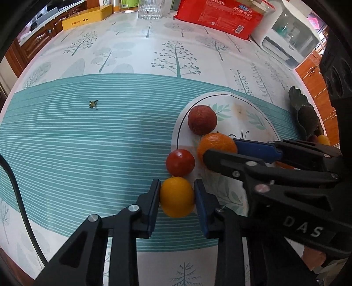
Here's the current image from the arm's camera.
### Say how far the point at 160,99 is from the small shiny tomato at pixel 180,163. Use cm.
roughly 9.1 cm

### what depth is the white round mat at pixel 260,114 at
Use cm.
roughly 20.0 cm

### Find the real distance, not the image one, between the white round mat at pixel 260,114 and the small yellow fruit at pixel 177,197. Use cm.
roughly 20.2 cm

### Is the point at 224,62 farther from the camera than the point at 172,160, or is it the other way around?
the point at 224,62

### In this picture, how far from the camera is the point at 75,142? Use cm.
roughly 12.7 cm

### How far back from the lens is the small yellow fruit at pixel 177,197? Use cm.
roughly 10.4 cm

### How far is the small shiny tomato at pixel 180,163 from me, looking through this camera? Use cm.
roughly 12.3 cm

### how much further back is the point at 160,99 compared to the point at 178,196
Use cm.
roughly 6.2 cm

